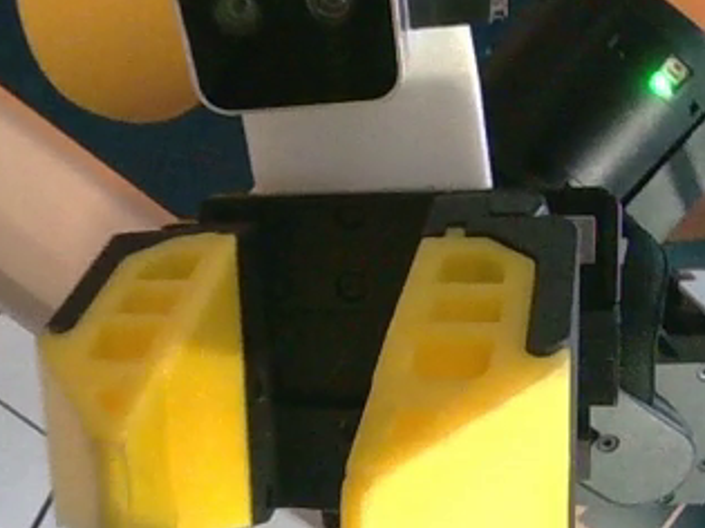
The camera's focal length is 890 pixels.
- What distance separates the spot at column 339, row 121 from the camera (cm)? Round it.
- 18 cm
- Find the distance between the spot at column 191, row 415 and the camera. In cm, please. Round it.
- 14 cm
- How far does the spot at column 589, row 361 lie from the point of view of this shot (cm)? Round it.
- 18 cm
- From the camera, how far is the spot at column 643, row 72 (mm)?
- 236 mm
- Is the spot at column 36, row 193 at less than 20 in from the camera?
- no
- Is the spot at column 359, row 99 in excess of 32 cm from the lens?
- no
